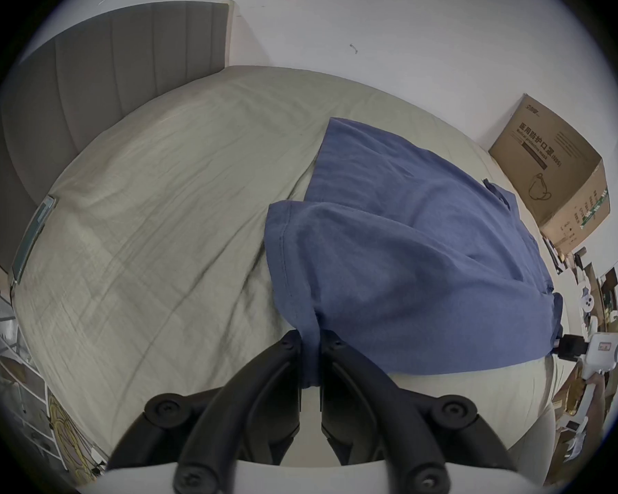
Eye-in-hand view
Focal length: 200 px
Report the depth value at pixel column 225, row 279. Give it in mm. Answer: ~135 mm
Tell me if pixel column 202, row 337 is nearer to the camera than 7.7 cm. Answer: Nope
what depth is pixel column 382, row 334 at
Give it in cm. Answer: ~13.7 cm
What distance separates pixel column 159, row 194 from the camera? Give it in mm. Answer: ~164 mm
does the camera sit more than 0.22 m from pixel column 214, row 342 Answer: Nope
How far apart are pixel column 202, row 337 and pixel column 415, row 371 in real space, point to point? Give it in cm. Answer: ~16.6 cm
